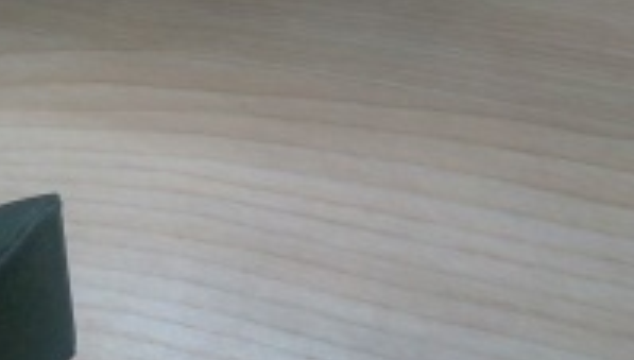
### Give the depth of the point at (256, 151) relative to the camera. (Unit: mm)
172

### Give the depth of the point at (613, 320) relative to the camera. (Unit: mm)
133

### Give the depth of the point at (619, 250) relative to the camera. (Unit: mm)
141

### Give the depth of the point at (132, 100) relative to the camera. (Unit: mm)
190

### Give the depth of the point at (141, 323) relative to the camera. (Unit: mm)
150

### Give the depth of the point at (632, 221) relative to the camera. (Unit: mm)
144

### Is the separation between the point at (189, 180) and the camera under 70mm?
no

